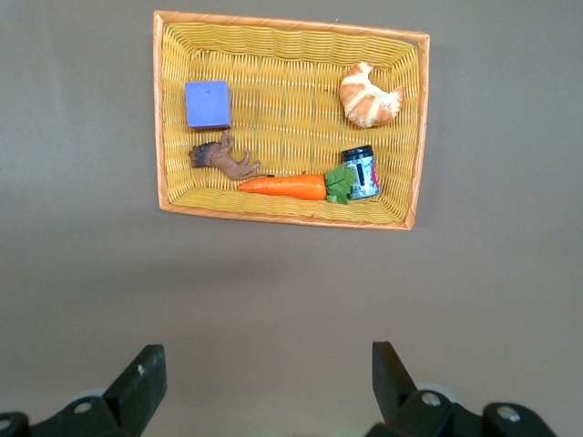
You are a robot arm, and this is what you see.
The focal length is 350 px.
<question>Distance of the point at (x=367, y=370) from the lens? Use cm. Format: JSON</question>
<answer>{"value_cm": 64.0}</answer>
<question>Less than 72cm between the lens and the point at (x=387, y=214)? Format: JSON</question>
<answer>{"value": true}</answer>
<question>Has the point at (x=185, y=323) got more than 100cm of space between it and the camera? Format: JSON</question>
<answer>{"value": false}</answer>
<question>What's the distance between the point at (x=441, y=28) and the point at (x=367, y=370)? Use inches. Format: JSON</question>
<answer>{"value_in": 23.3}</answer>
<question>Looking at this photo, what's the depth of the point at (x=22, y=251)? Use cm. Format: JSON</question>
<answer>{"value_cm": 60.9}</answer>
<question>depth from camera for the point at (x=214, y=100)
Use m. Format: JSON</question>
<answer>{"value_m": 0.511}</answer>
